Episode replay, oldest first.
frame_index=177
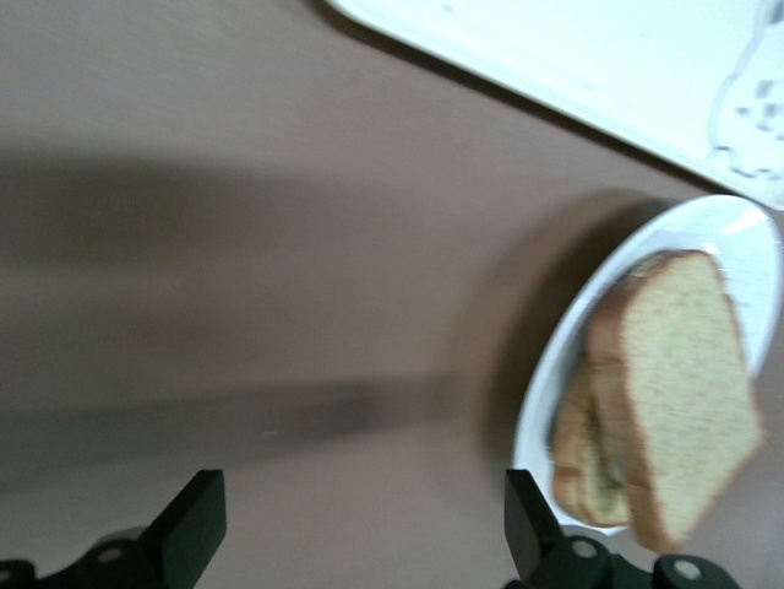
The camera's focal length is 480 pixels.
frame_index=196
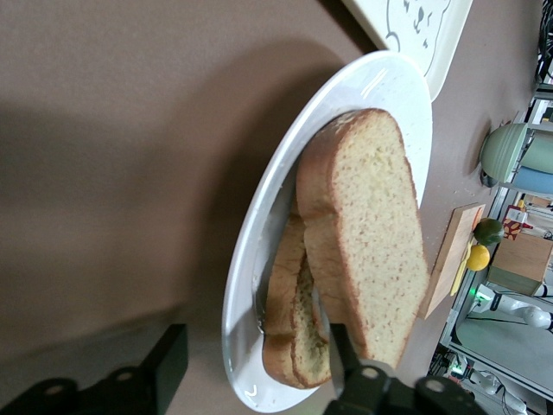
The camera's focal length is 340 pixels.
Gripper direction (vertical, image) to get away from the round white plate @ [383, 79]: down.
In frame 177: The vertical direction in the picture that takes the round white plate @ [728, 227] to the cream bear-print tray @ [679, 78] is up.
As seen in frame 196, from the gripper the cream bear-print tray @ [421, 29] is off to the right.
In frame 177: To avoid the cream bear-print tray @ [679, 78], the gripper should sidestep left.
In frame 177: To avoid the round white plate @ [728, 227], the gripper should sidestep left.
